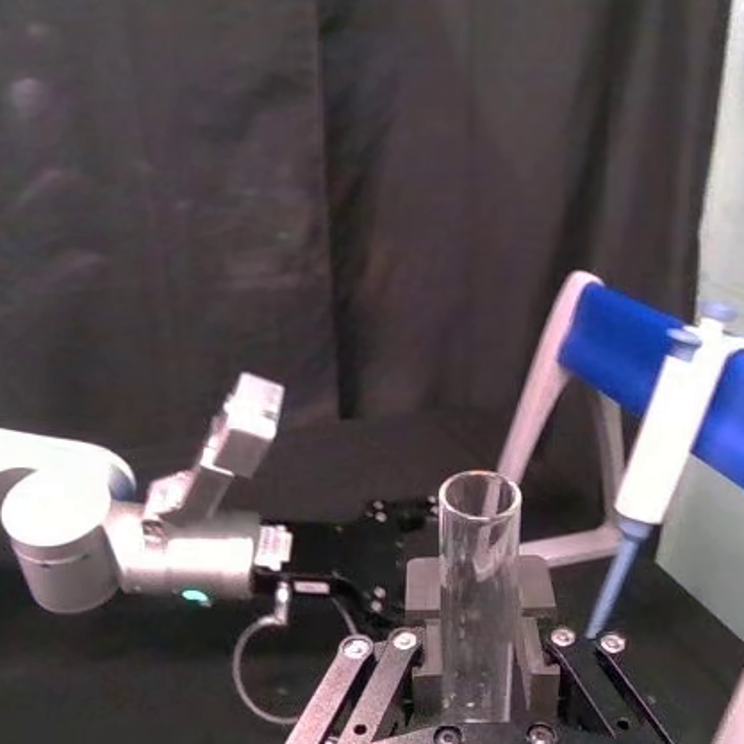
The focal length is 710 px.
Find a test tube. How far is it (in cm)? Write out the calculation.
Pixel: (479, 500)
Edge pixels: (441, 596), (518, 596)
Size in the image = 518 - 441 = 77 px
Physical size ≈ 1.5 cm
Depth = focal length · physical size / size in the image = 710 · 1.5 / 77 = 13.8 cm
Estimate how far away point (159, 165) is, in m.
0.740
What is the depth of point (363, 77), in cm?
79.0
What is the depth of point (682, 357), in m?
0.404
